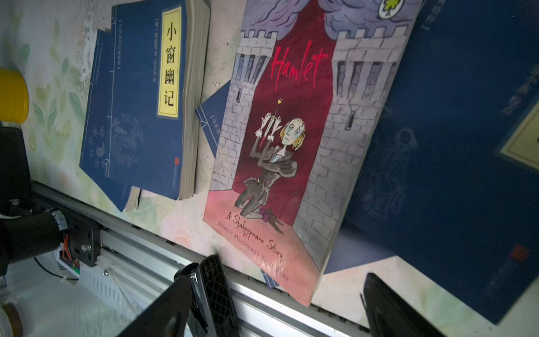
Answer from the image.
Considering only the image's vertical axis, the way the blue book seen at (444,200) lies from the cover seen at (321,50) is down.
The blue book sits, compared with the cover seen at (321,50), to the right in the photo.
